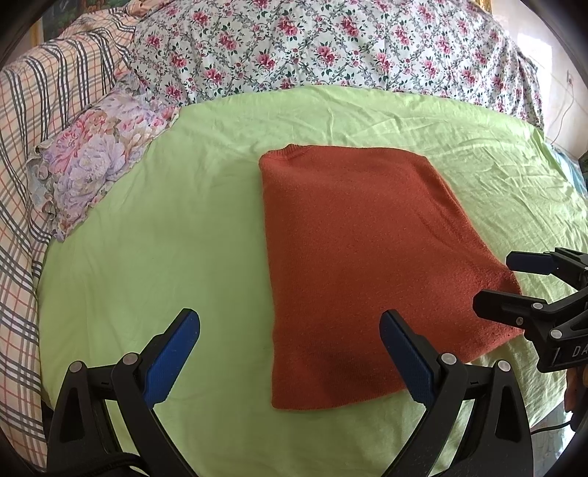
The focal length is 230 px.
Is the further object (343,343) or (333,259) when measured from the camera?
(333,259)

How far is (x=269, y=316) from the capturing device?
198 millimetres

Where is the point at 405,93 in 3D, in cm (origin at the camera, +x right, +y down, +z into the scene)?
(30.1, -40.0, 43.4)

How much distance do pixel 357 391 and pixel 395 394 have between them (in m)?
0.037

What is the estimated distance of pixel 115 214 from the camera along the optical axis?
0.329 m

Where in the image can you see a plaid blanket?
[22,183]

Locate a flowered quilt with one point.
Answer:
[312, 48]

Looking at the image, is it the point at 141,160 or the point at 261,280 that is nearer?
the point at 261,280

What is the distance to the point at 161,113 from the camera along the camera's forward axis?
19.29 inches

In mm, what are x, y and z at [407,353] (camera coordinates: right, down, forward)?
(47, 43, 75)

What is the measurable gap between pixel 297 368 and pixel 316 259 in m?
0.091

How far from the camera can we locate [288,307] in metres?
0.175

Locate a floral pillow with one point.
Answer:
(96, 154)

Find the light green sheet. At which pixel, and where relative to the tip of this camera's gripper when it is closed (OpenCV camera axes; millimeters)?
(146, 228), offset (-218, -63, 166)

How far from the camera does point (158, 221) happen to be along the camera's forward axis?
0.302 m

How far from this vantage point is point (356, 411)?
136 millimetres

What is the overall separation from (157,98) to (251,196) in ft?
1.730

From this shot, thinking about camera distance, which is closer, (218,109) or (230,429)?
(230,429)

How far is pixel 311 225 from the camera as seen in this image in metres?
0.211

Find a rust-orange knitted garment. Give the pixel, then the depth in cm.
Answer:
(352, 257), 18.9 cm

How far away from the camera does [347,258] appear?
0.619 feet

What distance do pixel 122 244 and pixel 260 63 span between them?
0.500 m
